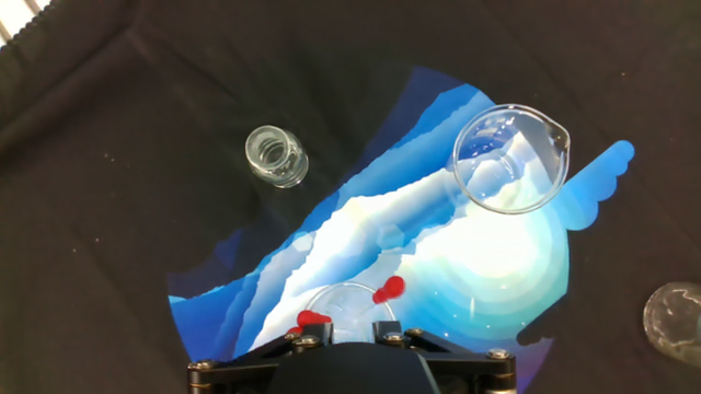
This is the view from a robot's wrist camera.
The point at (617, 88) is 0.0cm above the table.
